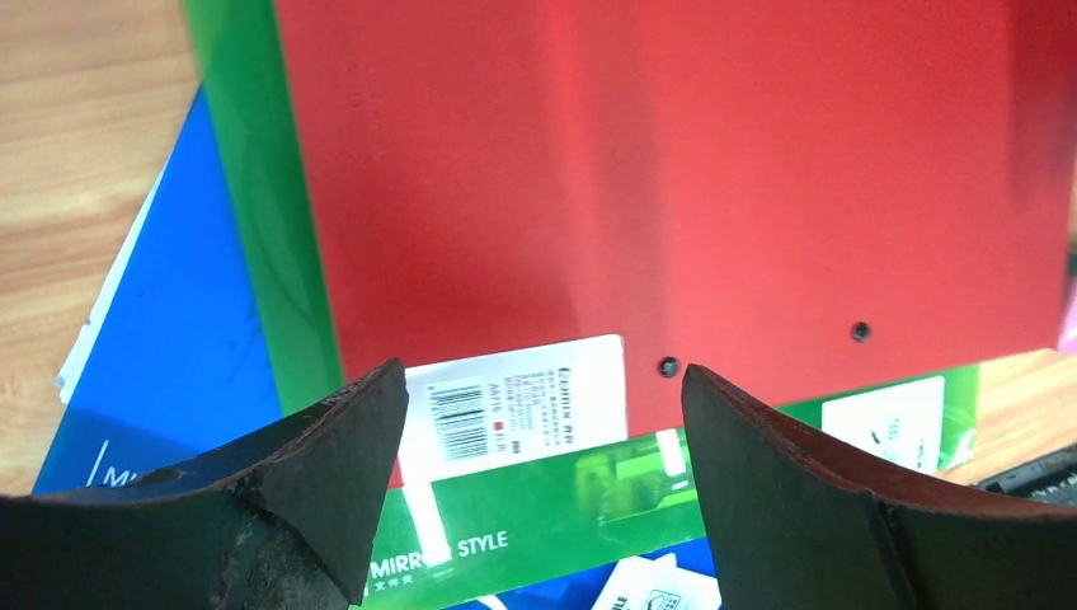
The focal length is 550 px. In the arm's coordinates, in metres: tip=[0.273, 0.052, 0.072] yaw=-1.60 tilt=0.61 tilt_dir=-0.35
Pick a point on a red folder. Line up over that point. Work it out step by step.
Red folder: at (742, 183)
Spot straight below the gripper: (519, 329)
Error right in the image ~ 0.080 m
Error up in the image ~ 0.047 m
Image right, in the arm's axes = (cos(yaw), sin(yaw)) = (cos(-1.60), sin(-1.60)) = (-0.029, -1.000)
Image up, in the arm's axes = (-sin(yaw), cos(yaw)) = (1.000, -0.029)
Move = error right * image right + error up * image up = 0.080 * (-0.029, -1.000) + 0.047 * (1.000, -0.029) = (0.045, -0.081) m
New position = tip + move = (0.273, 0.052) + (0.045, -0.081) = (0.318, -0.029) m
Length of the move = sqrt(0.045**2 + (-0.081)**2) = 0.093 m
Lined up before moving (within 0.02 m)? 0.093 >= 0.02, so no
